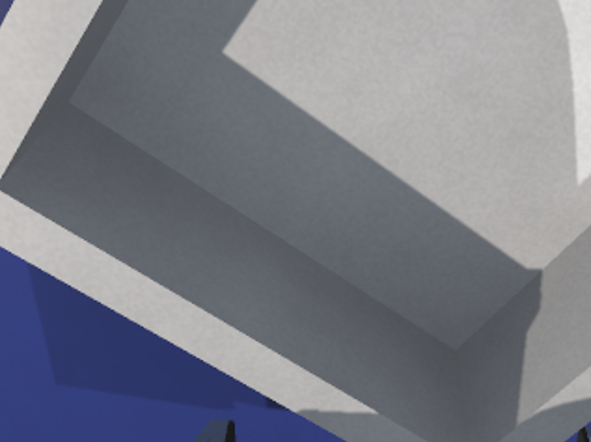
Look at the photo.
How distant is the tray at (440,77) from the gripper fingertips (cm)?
about 6.8 centimeters
